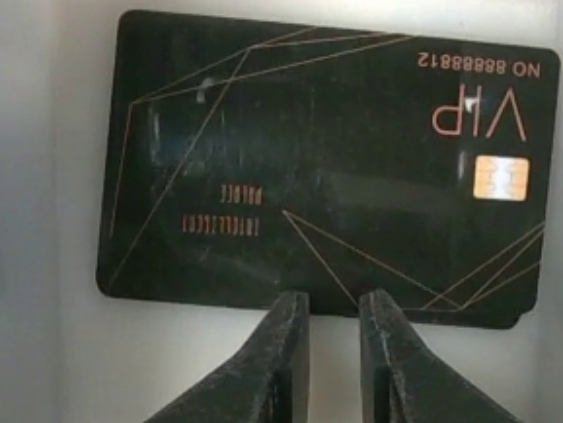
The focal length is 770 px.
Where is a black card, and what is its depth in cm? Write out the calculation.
Location: (330, 162)
Endpoints: (108, 152), (547, 191)
Apparent size = √((547 − 108)² + (191 − 152)²) = 441 px
True size ≈ 8.7 cm
Depth = focal length × true size ÷ apparent size = 770 × 8.7 ÷ 441 = 15.2 cm
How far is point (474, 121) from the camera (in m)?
0.152
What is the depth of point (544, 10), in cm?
15.2
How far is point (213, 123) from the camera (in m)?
0.147
